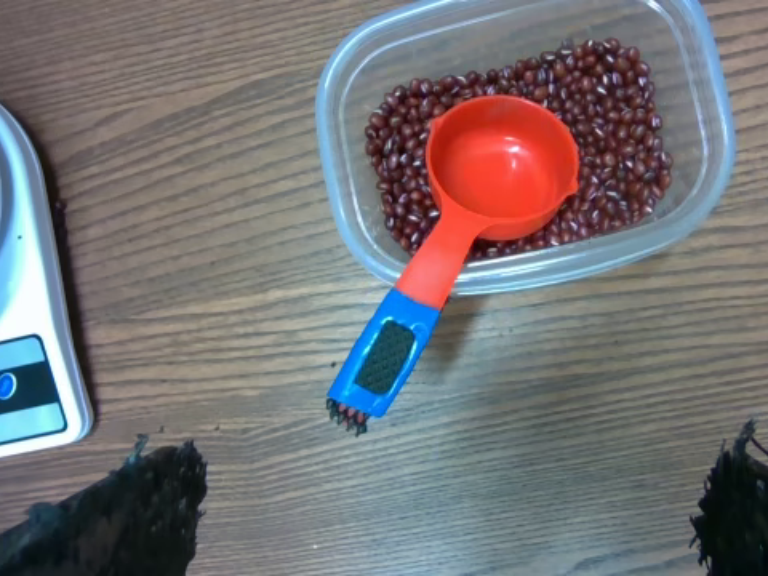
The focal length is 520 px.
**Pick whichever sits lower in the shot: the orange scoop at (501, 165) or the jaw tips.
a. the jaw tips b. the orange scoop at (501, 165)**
a

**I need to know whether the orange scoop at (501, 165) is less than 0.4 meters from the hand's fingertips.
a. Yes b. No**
a

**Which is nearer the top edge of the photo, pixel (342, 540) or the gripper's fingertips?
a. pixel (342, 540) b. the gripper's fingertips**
b

